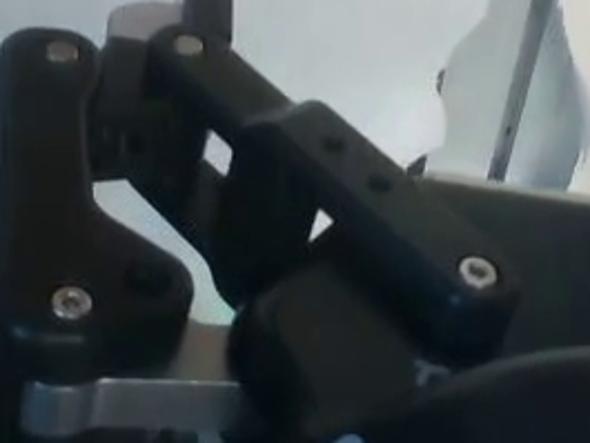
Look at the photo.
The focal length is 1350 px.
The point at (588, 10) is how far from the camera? 0.572 m
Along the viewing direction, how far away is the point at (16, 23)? 0.600 m
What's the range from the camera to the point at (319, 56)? 0.605 m
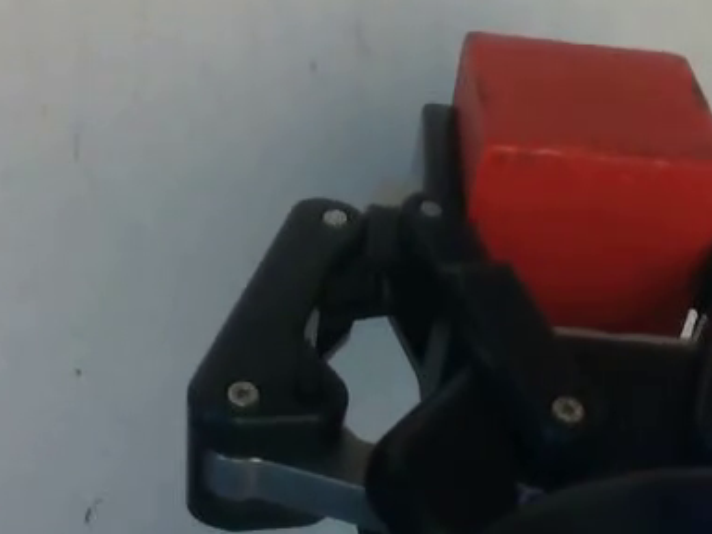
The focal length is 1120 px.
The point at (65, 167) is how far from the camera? 0.381 m
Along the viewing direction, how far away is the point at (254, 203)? 0.388 m
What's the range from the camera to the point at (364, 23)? 0.352 m
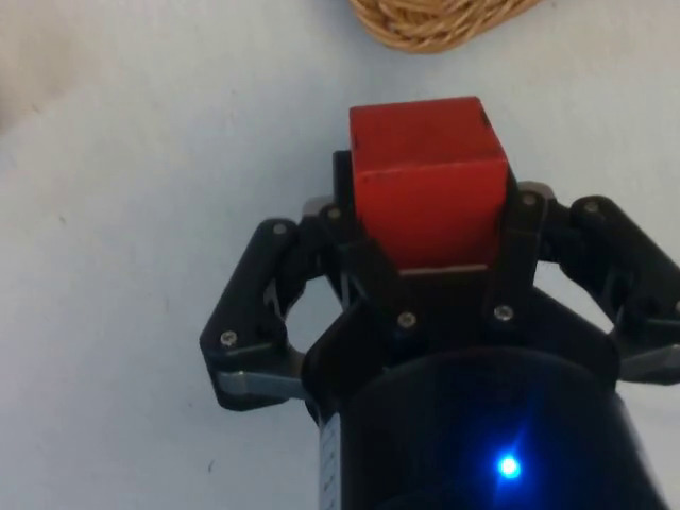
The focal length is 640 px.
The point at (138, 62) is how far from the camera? 0.337 m
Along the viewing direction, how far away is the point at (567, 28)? 0.336 m
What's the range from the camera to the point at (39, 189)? 0.378 m
